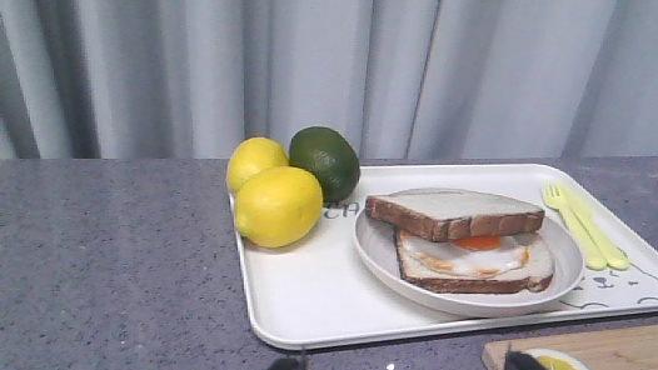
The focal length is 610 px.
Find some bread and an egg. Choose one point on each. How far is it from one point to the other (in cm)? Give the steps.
Bread: pixel (438, 215), depth ≈ 47.6 cm
Egg: pixel (477, 256), depth ≈ 50.3 cm
Offset across the image ≈ 4.6 cm
Depth offset = 50.3 − 47.6 = 2.7 cm
Total distance = √(offset across the image² + depth offset²) = √(4.6² + 2.7²) = 5.3 cm
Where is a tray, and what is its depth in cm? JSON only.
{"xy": [313, 296], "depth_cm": 47.9}
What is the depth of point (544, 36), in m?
0.719
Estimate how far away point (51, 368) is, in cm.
38.8
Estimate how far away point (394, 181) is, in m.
0.665
